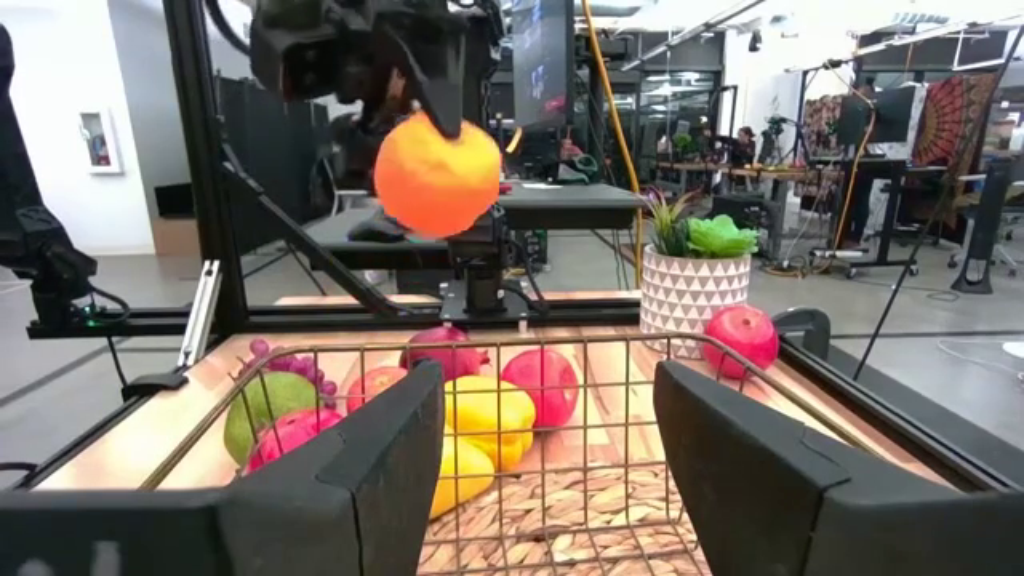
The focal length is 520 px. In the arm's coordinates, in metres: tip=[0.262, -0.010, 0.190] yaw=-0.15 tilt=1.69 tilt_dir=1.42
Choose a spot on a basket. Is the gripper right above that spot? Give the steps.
Basket: at (544, 528)
Spot straight below the gripper: below the picture
Gap right in the picture ≈ 0.012 m
Gap up in the picture ≈ 0.193 m
Picture right, in the arm's axes = (cos(yaw), sin(yaw)) = (cos(-0.15), sin(-0.15)) = (0.989, -0.149)
Picture up, in the arm's axes = (-sin(yaw), cos(yaw)) = (0.149, 0.989)
Move = gap right × picture right + gap up × picture up = 0.012 × (0.989, -0.149) + 0.193 × (0.149, 0.989) = (0.041, 0.189) m
Goal = tip + move = (0.262, -0.010) + (0.041, 0.189) = (0.303, 0.179) m
Length of the move = √(0.041² + 0.189²) = 0.193 m
Lined up (within 0.02 m)? 0.193 ≥ 0.02, so no
